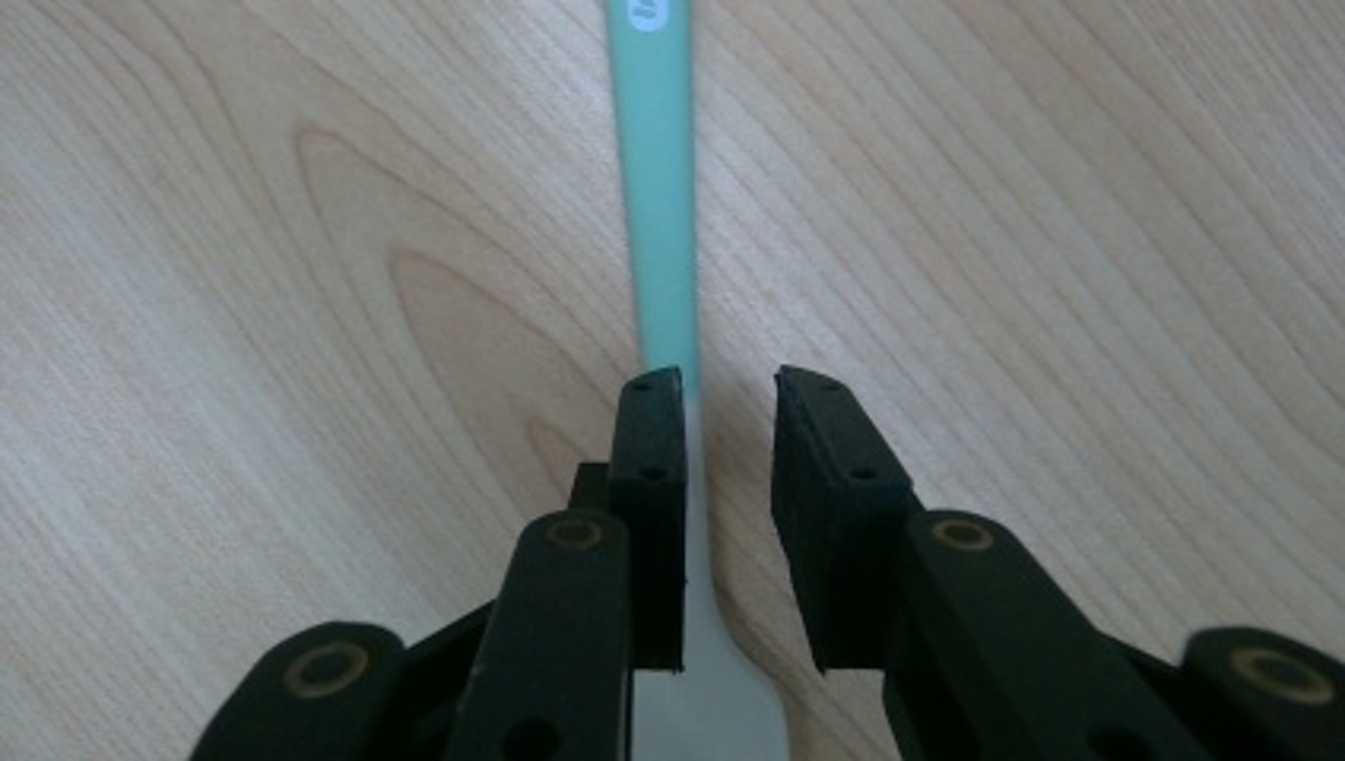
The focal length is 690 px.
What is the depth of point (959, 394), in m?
0.128
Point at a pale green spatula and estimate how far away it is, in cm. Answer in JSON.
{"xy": [708, 708], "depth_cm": 12.6}
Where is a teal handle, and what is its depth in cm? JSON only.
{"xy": [655, 217], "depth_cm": 12.3}
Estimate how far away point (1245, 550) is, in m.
0.129
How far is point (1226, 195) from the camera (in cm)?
12.8
